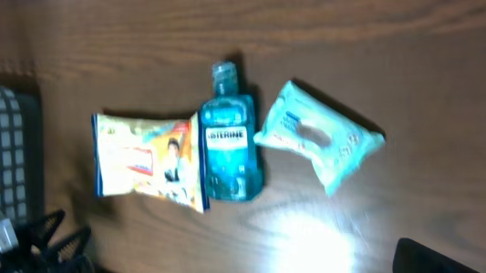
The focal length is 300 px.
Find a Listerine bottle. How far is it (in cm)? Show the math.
Position in the image: (233, 178)
Opposite edges: (224, 62), (235, 200)
Size in pixels = √((235 - 224)² + (200 - 62)²) = 138 px
Real size ≈ 17.3 cm
Distance from the camera = focal length · real size / size in pixels = 300 · 17.3 / 138 = 37.6 cm
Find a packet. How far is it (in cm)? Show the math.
Position in the image: (306, 130)
Opposite edges: (268, 113), (358, 167)
Size in pixels = √((358 - 268)² + (167 - 113)²) = 105 px
Real size ≈ 11.6 cm
Distance from the camera = focal length · real size / size in pixels = 300 · 11.6 / 105 = 33.1 cm
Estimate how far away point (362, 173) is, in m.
0.340
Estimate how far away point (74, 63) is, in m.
0.521
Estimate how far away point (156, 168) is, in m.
0.406
